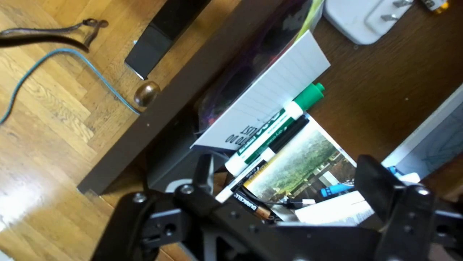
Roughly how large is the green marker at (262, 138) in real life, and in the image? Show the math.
Actual size ≈ 12.0 cm
Endpoints: (228, 170), (321, 85)
Size in pixels = √((321 - 228)² + (170 - 85)²) = 126 px
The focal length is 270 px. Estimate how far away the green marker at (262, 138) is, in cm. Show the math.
Depth = focal length · actual size / size in pixels = 270 · 12.0 / 126 = 25.7 cm
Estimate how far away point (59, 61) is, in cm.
85.1
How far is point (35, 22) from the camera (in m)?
0.824
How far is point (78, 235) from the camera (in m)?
1.051
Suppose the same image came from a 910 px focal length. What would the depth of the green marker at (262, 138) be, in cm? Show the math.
Depth = focal length · actual size / size in pixels = 910 · 12.0 / 126 = 86.7 cm
